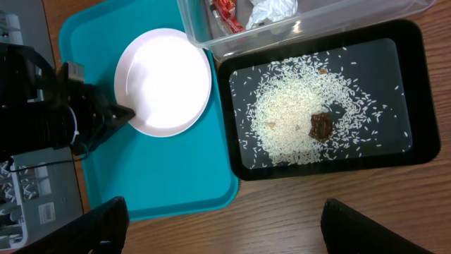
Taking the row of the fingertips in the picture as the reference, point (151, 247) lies below it.
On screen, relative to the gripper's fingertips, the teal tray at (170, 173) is higher.
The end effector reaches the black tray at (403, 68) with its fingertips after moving 249 millimetres right, 13 millimetres up and 251 millimetres forward.
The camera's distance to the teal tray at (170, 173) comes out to 416 millimetres.
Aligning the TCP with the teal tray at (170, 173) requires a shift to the left.
